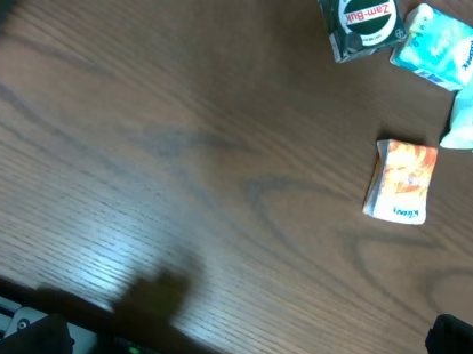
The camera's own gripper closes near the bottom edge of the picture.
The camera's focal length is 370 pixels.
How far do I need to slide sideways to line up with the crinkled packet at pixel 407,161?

0.147m to the right

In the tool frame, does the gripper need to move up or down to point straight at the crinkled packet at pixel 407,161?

down

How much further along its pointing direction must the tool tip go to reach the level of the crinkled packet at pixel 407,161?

0.250m

